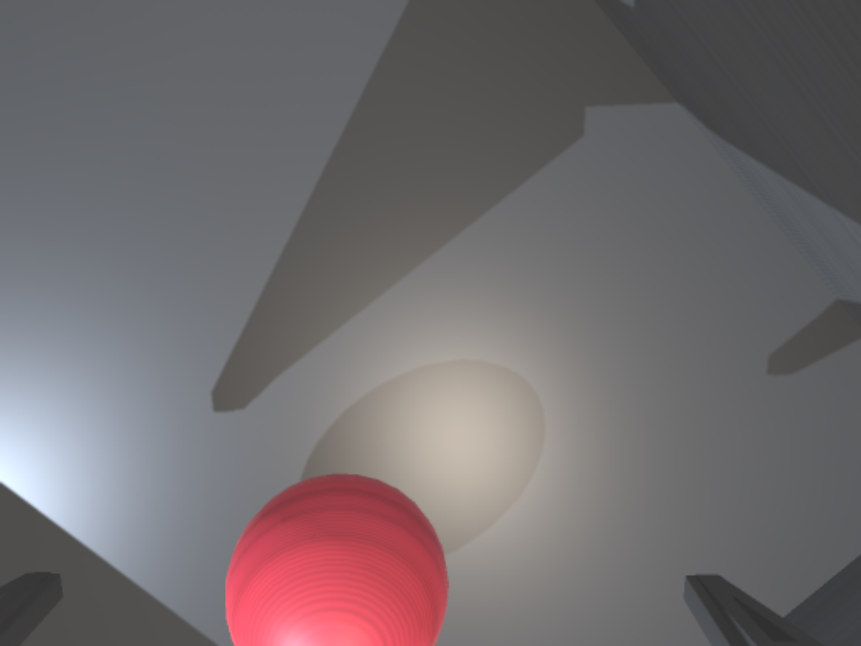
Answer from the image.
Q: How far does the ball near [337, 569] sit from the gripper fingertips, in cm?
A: roughly 0.7 centimeters
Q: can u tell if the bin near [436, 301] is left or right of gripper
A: Hmm, right.
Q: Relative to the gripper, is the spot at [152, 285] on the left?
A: yes
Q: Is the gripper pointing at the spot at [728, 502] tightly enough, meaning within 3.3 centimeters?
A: no
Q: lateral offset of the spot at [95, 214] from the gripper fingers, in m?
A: Around 0.056 meters to the left.
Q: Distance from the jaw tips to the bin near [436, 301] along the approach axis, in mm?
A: Around 36 millimeters forward.
